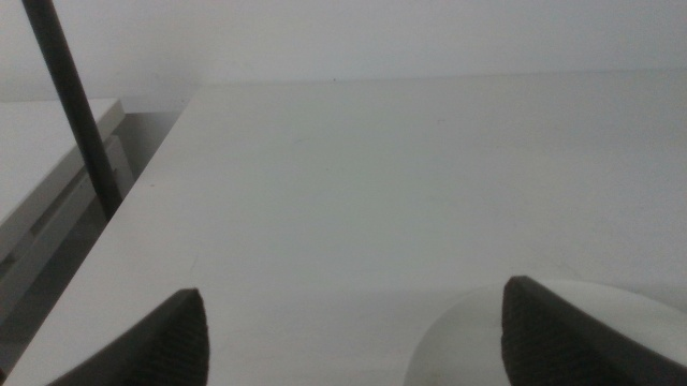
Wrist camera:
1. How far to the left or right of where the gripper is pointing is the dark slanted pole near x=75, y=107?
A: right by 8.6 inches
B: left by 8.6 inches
B
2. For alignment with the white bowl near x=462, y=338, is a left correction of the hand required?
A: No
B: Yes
A
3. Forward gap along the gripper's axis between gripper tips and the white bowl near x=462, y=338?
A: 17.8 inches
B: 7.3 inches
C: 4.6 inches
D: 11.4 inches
C
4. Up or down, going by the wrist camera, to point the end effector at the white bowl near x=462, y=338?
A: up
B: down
B
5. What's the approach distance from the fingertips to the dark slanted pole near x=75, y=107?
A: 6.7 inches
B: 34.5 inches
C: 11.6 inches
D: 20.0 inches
C
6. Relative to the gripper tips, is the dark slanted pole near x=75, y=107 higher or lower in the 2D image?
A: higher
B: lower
A
